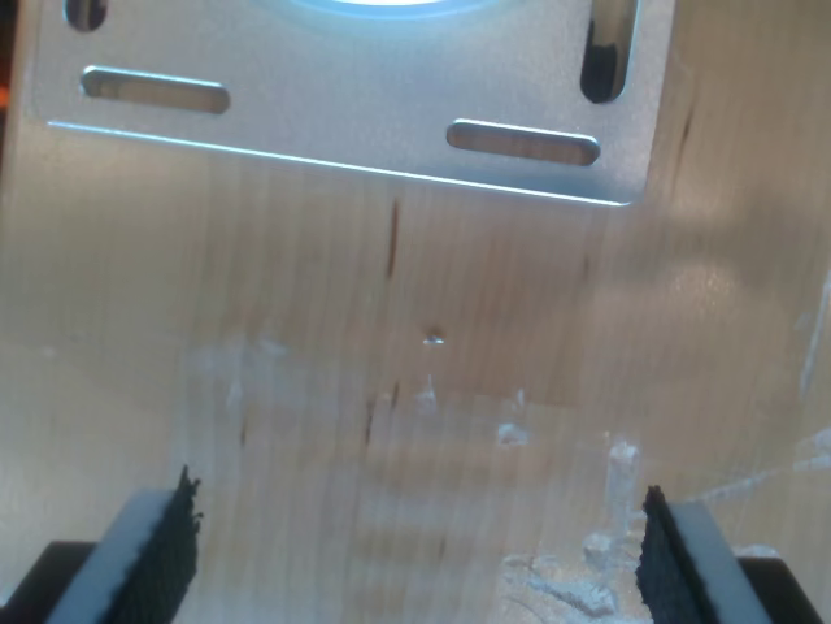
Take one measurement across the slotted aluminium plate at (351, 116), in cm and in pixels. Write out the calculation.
Actual size: about 12.9 cm
Opposite edges: (29, 102), (658, 102)
Size in pixels = 658 - 29 = 629 px
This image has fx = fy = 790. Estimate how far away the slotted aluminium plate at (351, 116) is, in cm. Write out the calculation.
Distance from the camera = focal length * actual size / size in pixels = 790 * 12.9 / 629 = 16.2 cm
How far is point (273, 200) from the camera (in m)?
0.170
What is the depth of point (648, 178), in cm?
16.7
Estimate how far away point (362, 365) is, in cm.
17.4
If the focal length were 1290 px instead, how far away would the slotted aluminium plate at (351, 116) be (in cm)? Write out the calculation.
Distance from the camera = focal length * actual size / size in pixels = 1290 * 12.9 / 629 = 26.5 cm
